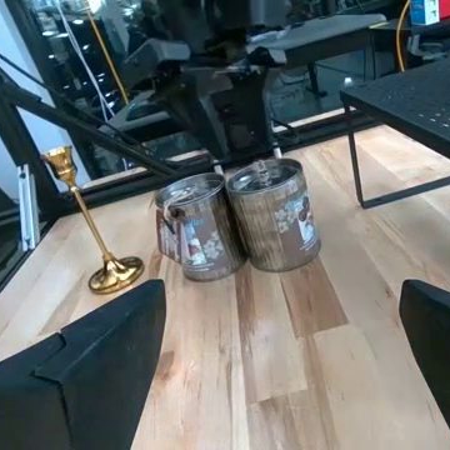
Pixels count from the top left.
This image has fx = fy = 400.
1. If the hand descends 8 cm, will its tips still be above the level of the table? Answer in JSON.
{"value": true}
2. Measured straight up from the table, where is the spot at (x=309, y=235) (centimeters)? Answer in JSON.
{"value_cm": 2.5}
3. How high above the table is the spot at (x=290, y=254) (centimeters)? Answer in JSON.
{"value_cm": 1.6}
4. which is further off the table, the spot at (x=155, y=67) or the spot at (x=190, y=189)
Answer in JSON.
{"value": "spot at (x=155, y=67)"}
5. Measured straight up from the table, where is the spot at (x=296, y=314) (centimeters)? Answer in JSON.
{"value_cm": 0.0}
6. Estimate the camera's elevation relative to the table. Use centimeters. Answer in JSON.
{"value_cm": 22.9}
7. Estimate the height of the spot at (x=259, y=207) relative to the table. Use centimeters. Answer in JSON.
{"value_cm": 7.3}
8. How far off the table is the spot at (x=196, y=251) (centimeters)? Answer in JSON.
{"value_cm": 3.9}
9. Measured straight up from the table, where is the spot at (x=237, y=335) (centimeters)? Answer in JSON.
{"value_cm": 0.0}
